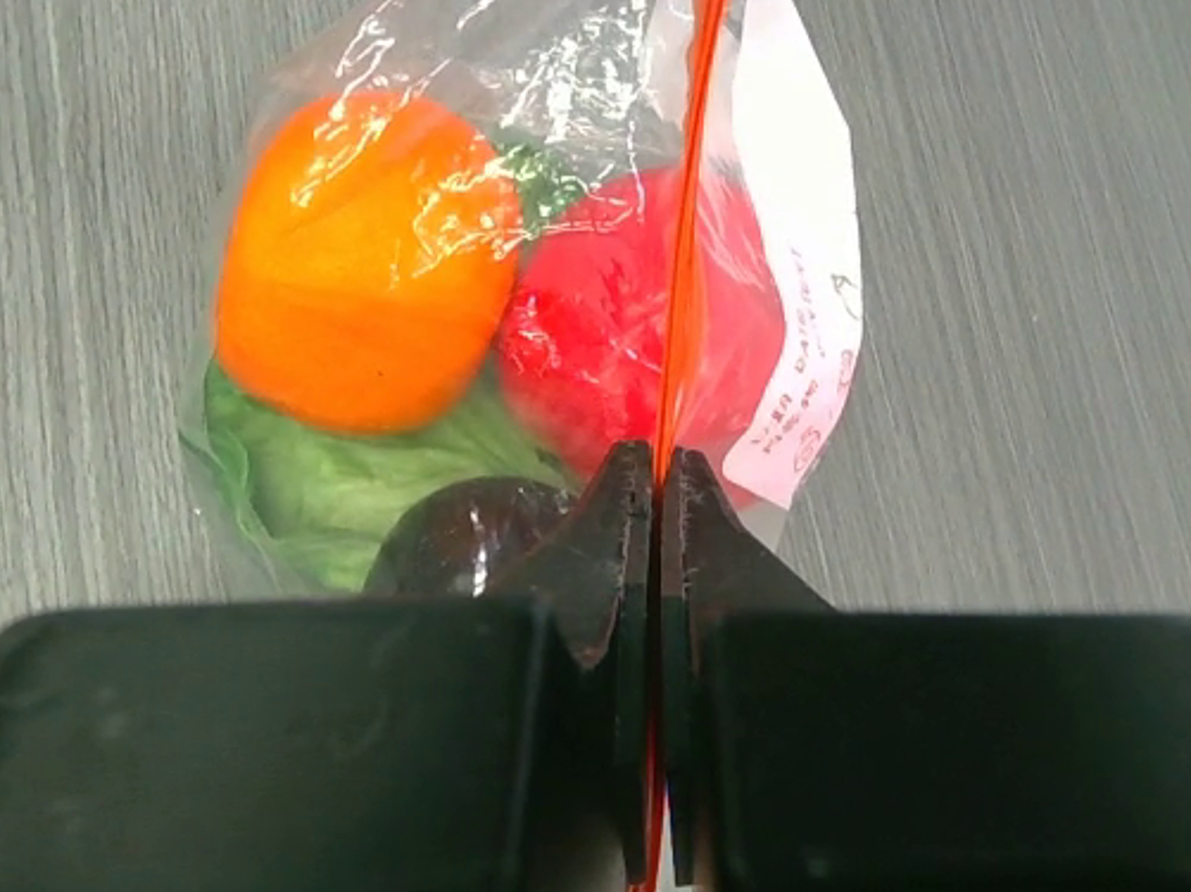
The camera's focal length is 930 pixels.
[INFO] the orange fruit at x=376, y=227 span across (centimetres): 5.3
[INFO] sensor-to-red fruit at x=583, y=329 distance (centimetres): 17.8
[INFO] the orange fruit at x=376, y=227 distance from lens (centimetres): 17.7
